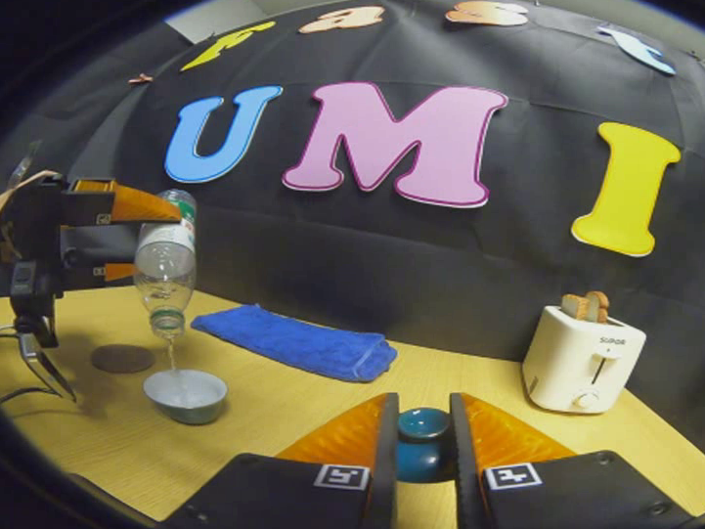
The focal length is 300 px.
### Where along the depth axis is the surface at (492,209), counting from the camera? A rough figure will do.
0.43 m

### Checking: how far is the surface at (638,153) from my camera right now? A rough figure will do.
0.29 m

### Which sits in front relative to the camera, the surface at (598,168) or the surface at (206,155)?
The surface at (598,168)

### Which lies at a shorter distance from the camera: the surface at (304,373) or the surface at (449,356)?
The surface at (304,373)

